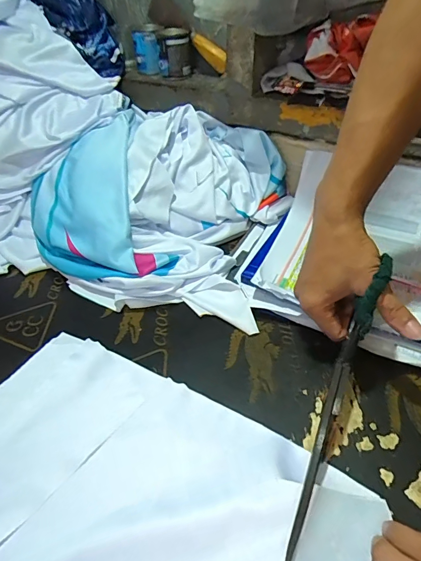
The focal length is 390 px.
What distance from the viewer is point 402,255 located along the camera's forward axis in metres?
0.51

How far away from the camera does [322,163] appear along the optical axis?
574 mm

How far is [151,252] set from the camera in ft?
1.71

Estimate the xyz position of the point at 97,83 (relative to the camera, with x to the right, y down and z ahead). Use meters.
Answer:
(-0.183, -0.319, 0.629)

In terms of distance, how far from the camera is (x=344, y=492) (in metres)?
0.32

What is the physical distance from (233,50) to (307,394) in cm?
46.0

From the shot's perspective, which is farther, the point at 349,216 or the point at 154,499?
the point at 349,216

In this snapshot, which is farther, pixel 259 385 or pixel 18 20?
pixel 18 20

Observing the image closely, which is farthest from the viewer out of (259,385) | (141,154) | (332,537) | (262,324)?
(141,154)

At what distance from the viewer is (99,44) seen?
25.44 inches

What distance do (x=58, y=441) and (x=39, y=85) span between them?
528mm

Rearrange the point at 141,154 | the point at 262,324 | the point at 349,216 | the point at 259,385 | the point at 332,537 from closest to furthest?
the point at 332,537
the point at 349,216
the point at 259,385
the point at 262,324
the point at 141,154

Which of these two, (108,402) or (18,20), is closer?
(108,402)

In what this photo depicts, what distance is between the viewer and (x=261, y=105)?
1.850 feet

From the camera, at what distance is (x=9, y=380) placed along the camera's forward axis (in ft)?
1.33

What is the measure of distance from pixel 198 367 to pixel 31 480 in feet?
0.60

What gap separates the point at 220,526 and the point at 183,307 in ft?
0.81

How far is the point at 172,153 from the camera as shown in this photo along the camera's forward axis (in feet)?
1.92

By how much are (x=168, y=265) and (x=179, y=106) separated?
26.2 cm

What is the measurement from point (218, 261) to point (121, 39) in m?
0.45

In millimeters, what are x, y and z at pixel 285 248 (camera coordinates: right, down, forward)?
(100, -43, 520)

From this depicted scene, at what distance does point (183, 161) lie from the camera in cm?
58.0

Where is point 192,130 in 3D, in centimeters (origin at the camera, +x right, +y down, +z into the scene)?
(-2.6, -22.5, 58.4)
